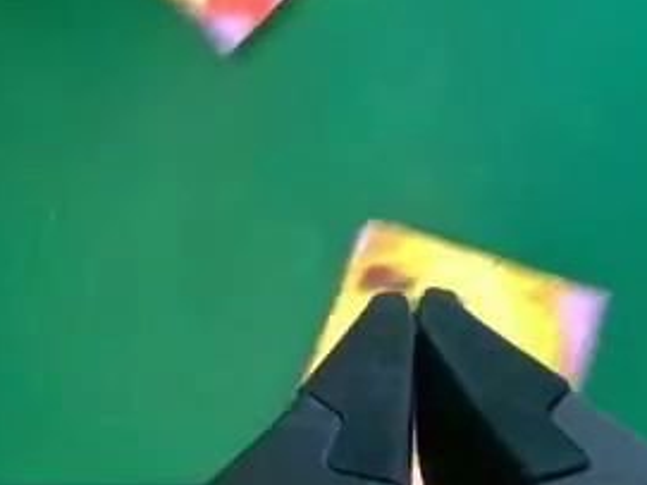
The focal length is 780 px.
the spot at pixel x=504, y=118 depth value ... 25 centimeters.
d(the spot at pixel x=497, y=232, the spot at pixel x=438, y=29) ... 7 centimeters.
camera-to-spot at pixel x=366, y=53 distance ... 26 centimeters.
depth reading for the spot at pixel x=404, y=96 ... 26 centimeters.
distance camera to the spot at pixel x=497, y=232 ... 25 centimeters.
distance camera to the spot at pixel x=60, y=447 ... 26 centimeters.
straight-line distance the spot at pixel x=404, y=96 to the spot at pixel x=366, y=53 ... 2 centimeters.
